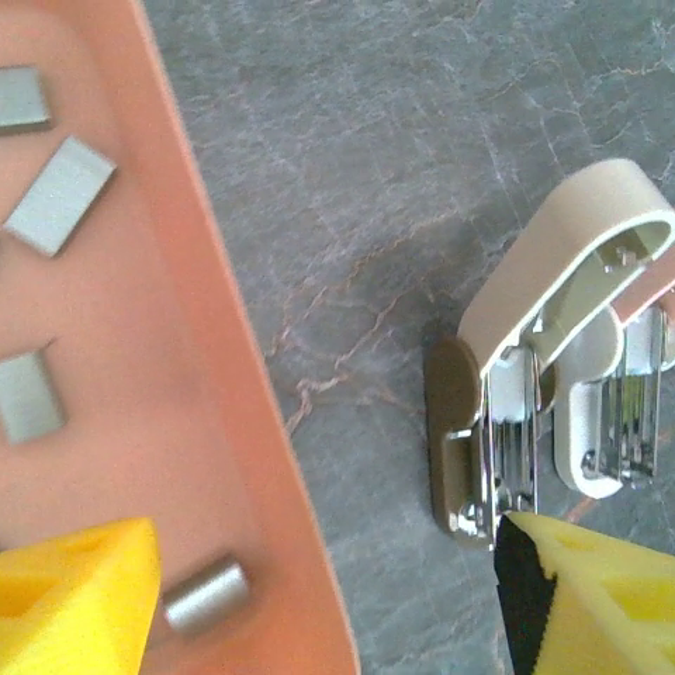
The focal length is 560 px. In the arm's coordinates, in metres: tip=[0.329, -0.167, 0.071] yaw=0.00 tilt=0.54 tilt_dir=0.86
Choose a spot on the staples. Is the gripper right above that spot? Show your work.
Staples: pixel (61, 197)
Going straight down, the gripper lands at: (263, 473)
Gap right in the image ≈ -0.043 m
Gap up in the image ≈ 0.066 m
Image right, in the arm's axes = (cos(yaw), sin(yaw)) = (cos(0.00), sin(0.00)) = (1.000, 0.000)
Image up, in the arm's axes = (-sin(yaw), cos(yaw)) = (0.000, 1.000)
Move = gap right × image right + gap up × image up = -0.043 × (1.000, 0.000) + 0.066 × (0.000, 1.000) = (-0.043, 0.066) m
Goal = tip + move = (0.329, -0.167) + (-0.043, 0.066) = (0.286, -0.101) m
Length of the move = √((-0.043)² + 0.066²) = 0.079 m
Lined up (within 0.02 m)? 0.079 ≥ 0.02, so no
